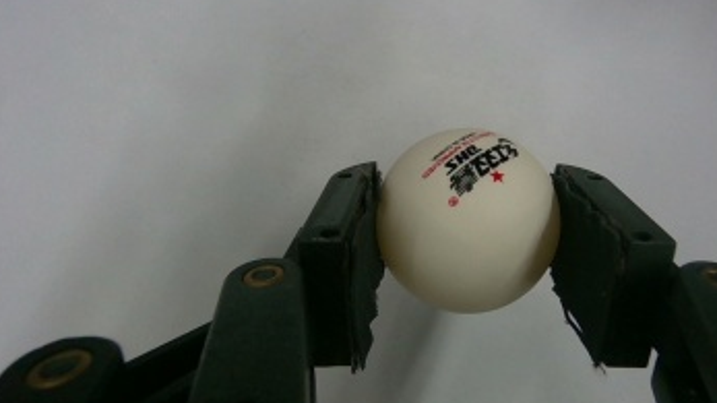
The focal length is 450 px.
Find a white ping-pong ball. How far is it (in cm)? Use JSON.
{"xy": [468, 220], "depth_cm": 7.3}
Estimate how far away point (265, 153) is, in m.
0.152
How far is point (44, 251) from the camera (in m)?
0.140
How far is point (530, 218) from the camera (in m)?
0.075
